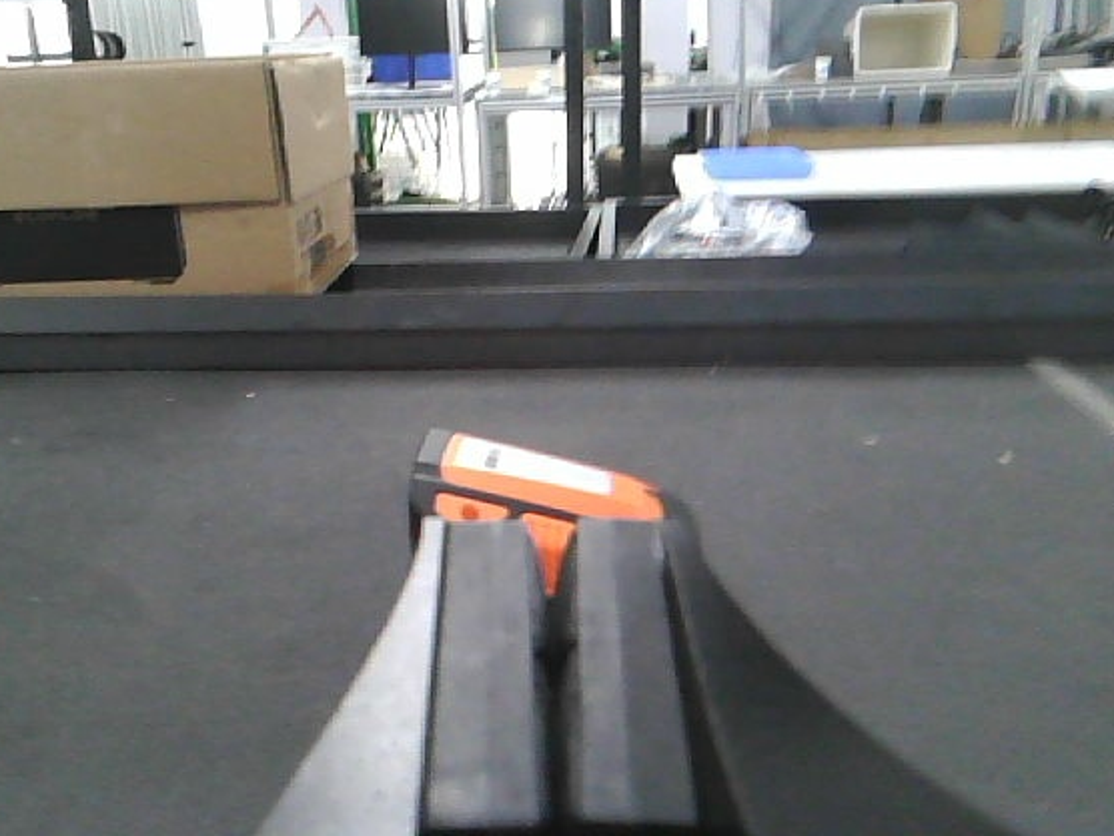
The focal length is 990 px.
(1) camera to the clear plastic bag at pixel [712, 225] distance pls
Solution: It's roughly 166.6 cm from the lens.
